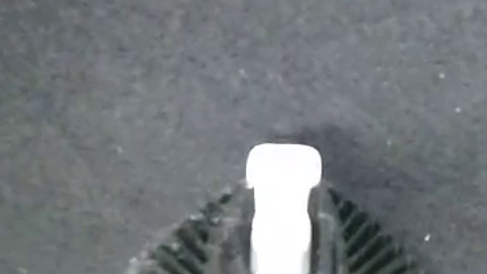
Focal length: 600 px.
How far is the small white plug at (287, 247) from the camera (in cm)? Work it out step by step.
Real size ≈ 1.2 cm
Opposite edges: (250, 247), (310, 247)
Apparent size = 310 − 250 = 60 px
Distance = focal length × real size / apparent size = 600 × 1.2 / 60 = 12.0 cm
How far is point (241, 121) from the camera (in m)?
0.119
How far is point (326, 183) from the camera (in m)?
0.122
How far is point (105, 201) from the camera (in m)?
0.130
